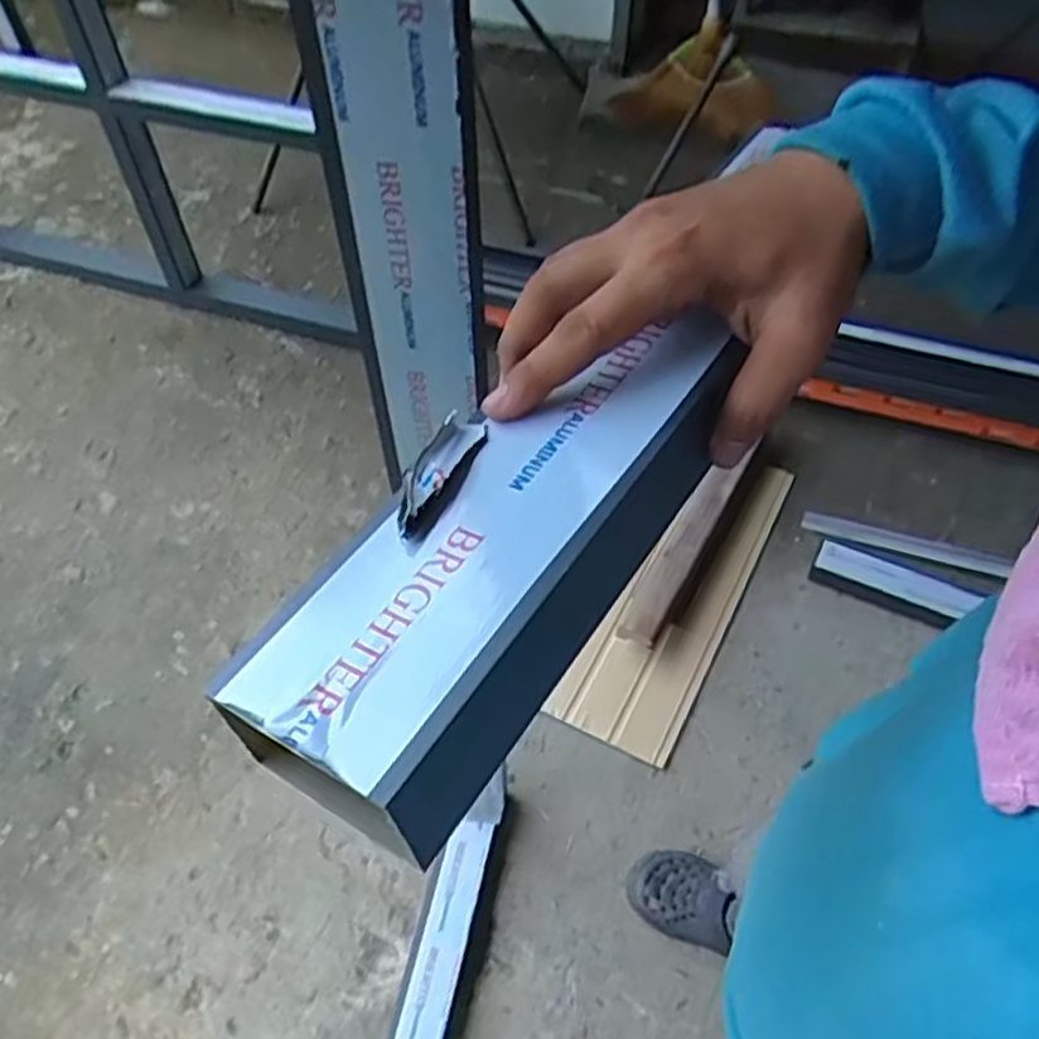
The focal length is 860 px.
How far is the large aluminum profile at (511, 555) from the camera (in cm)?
30.7
